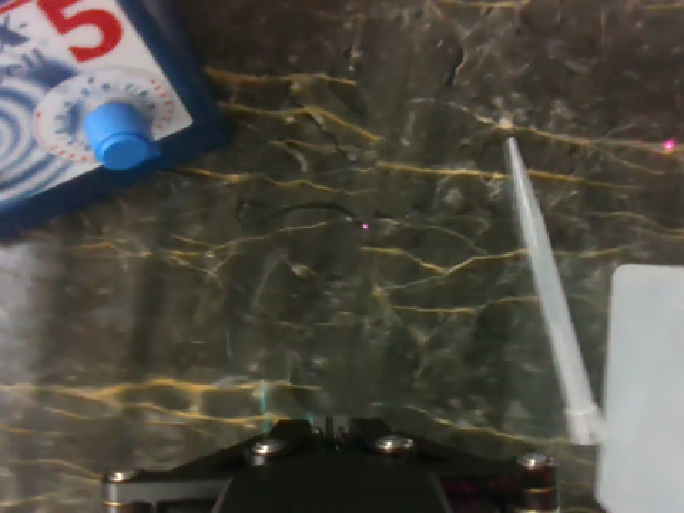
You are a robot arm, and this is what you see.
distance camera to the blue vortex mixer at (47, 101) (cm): 21.9
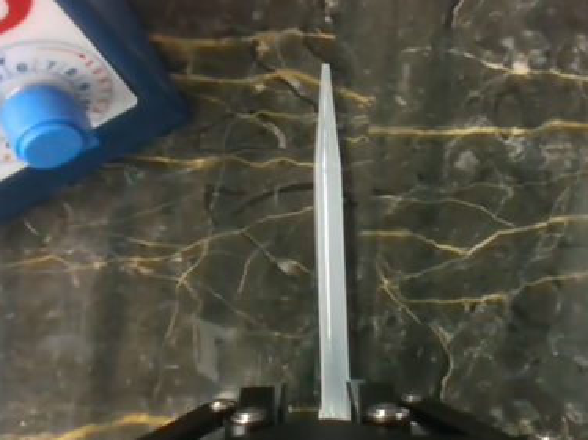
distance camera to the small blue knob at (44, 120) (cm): 19.3
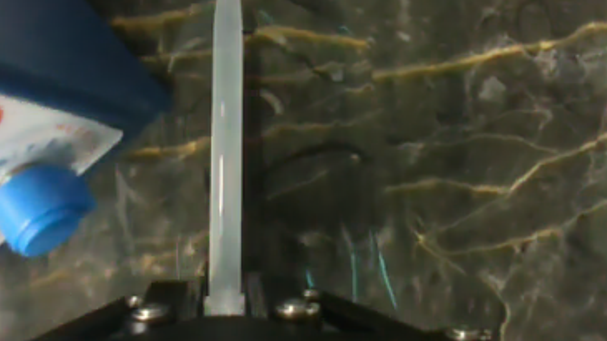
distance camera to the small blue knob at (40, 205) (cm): 18.6
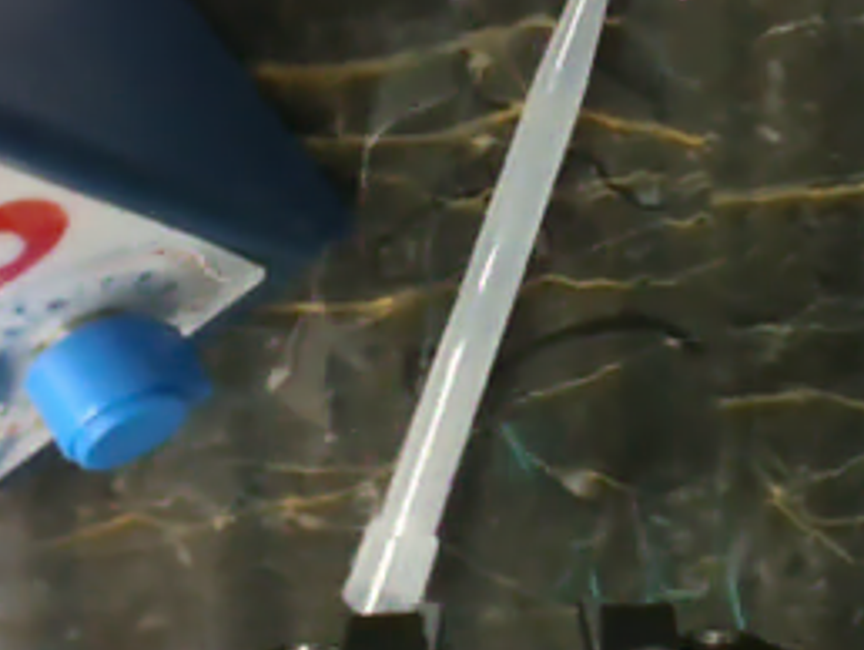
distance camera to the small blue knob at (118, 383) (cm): 21.8
